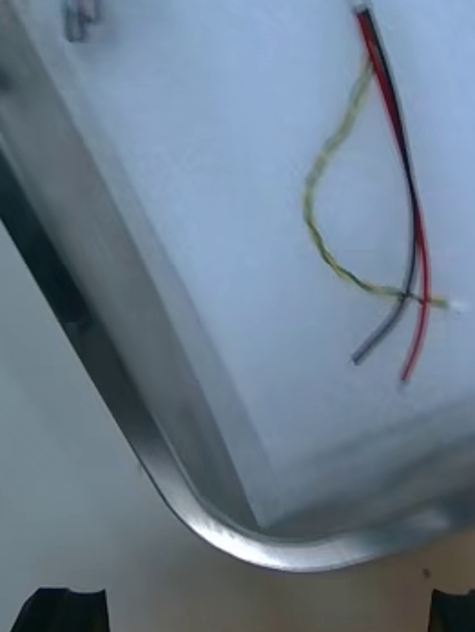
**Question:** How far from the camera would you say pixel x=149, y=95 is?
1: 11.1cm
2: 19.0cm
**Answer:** 2

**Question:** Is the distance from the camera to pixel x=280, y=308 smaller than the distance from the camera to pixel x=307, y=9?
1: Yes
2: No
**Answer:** 2

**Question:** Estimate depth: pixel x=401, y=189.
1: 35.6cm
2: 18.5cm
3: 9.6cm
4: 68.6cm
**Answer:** 2

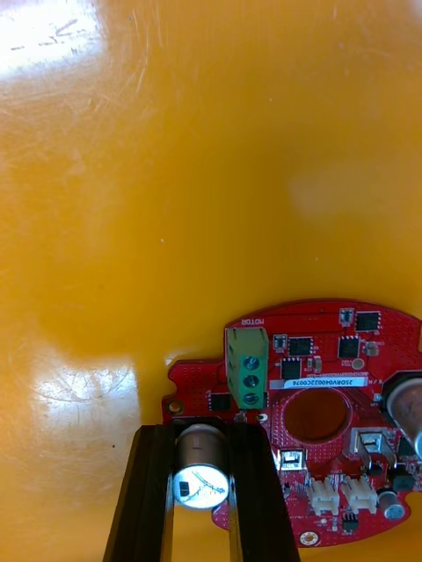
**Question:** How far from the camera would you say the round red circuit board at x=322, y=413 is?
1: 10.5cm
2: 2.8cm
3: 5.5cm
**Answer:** 1

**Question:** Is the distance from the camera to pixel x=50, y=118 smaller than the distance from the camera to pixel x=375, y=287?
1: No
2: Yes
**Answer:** 2

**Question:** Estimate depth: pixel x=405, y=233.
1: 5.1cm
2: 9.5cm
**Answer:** 2

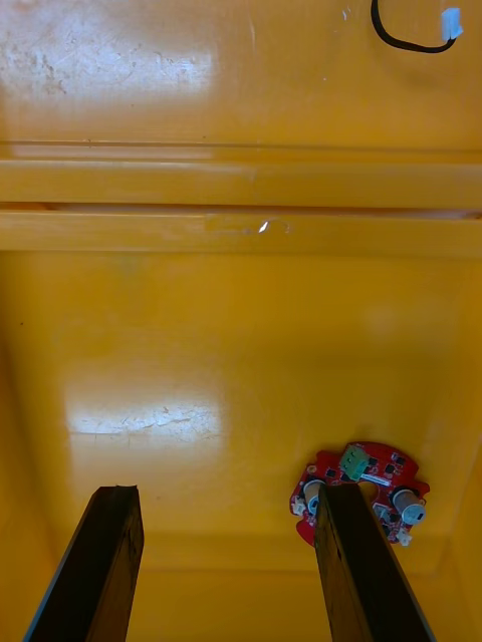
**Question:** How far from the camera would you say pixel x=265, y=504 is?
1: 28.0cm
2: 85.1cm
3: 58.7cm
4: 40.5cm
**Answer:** 1

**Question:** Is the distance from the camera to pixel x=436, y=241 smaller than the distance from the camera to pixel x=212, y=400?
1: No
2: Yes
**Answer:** 2

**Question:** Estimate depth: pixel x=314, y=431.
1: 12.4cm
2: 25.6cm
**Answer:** 2

